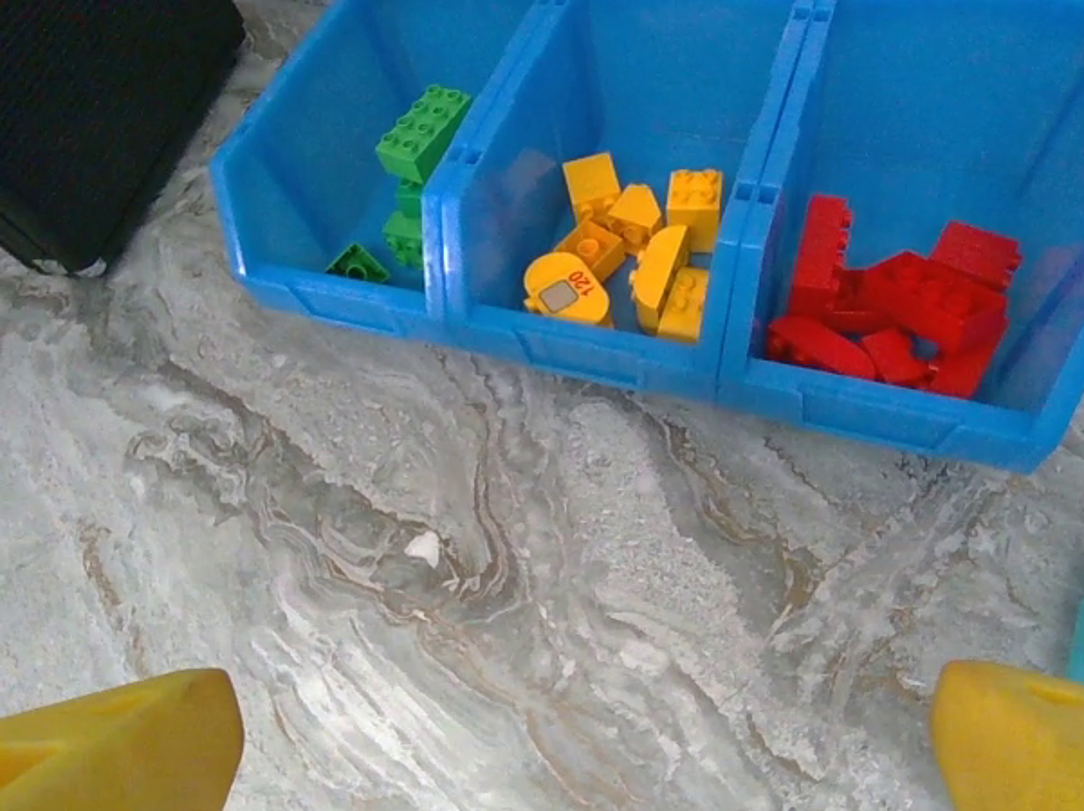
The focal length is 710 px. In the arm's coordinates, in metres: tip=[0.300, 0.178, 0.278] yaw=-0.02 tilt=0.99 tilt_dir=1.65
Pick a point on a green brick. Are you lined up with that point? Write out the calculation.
Green brick: pixel (415, 145)
Going straight down, the gripper lands at: (676, 805)
Offset right in the image ≈ -0.122 m
Offset up in the image ≈ 0.353 m
Image right, in the arm's axes = (cos(yaw), sin(yaw)) = (cos(-0.02), sin(-0.02)) = (1.000, -0.020)
Image up, in the arm's axes = (-sin(yaw), cos(yaw)) = (0.020, 1.000)
Move = offset right × image right + offset up × image up = -0.122 × (1.000, -0.020) + 0.353 × (0.020, 1.000) = (-0.115, 0.355) m
New position = tip + move = (0.300, 0.178) + (-0.115, 0.355) = (0.185, 0.533) m
Length of the move = √((-0.115)² + 0.355²) = 0.373 m
Lined up (within 0.02 m)? 0.373 ≥ 0.02, so no
